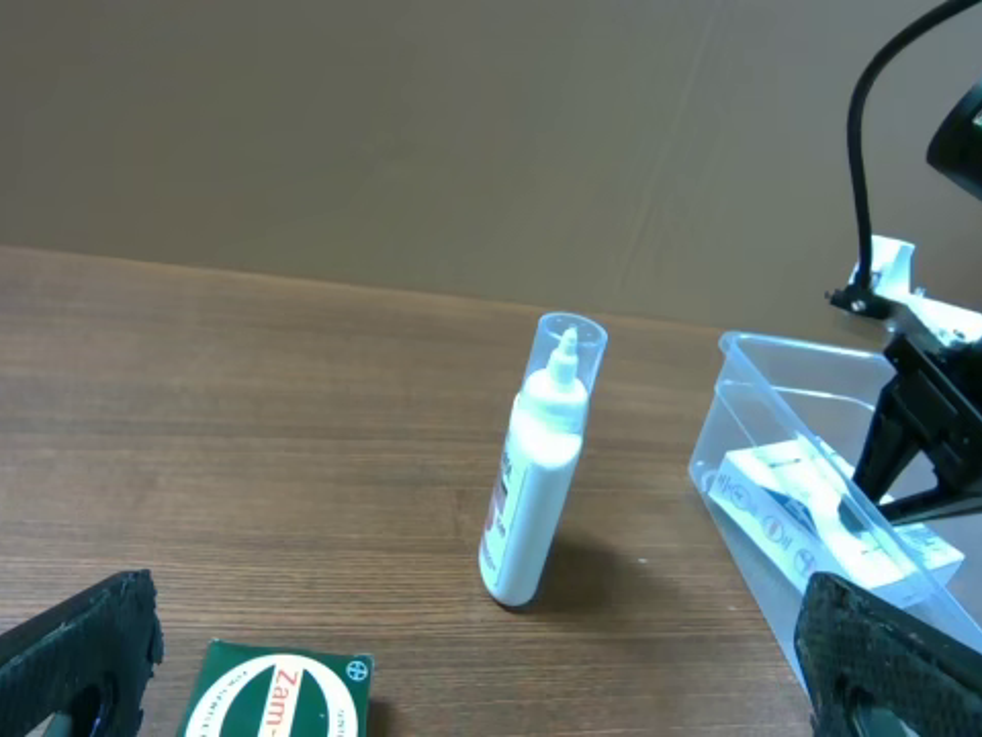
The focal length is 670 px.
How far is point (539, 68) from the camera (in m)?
0.524
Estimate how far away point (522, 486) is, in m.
0.279
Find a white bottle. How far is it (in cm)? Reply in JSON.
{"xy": [551, 406], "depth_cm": 27.5}
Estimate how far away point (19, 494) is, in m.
0.314
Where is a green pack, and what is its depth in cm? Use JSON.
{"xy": [273, 692], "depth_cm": 22.7}
